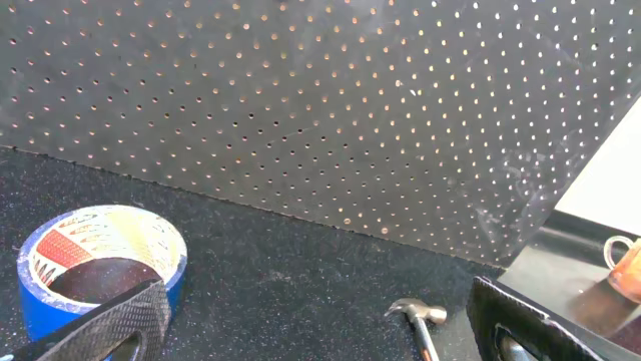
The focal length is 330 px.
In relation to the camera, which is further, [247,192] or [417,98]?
[247,192]

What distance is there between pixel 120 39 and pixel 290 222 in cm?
23.8

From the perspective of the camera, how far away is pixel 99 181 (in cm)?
32.3

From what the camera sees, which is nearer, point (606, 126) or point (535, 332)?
point (535, 332)

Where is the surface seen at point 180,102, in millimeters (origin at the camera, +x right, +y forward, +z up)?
(-131, 311, 77)

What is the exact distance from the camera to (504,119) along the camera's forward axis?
35.1cm

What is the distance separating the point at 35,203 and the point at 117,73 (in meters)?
0.130

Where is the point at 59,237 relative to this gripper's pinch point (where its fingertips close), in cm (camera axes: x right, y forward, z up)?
(-16.9, 11.2, -0.4)

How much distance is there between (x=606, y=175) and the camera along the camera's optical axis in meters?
0.562

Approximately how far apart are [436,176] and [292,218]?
0.565ft

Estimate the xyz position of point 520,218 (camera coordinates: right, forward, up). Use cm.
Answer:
(26.0, 42.1, -4.5)

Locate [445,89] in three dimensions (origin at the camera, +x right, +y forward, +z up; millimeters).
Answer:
(127, 329, 94)

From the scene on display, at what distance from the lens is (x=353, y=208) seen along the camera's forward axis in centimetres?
38.6

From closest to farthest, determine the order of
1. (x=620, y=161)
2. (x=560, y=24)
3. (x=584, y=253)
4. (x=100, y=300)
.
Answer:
(x=100, y=300) → (x=560, y=24) → (x=620, y=161) → (x=584, y=253)

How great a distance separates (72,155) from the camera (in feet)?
1.070

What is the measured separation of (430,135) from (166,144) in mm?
274

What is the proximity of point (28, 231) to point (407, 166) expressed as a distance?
348 mm

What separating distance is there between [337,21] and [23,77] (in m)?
0.283

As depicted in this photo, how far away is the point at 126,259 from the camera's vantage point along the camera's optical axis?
10.22 inches

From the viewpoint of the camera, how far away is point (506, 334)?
0.264 ft

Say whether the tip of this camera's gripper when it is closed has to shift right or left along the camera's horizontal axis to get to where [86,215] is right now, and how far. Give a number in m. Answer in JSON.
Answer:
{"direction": "left", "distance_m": 0.158}

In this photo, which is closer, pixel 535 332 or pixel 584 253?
pixel 535 332

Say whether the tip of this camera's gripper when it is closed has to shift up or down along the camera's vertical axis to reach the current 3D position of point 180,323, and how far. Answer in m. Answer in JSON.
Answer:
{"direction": "down", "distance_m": 0.070}

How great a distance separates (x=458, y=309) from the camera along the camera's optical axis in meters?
0.354

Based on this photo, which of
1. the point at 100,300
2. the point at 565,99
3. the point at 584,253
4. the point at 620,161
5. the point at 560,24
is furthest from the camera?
the point at 584,253

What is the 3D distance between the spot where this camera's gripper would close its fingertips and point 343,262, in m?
0.258

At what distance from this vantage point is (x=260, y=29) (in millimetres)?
288
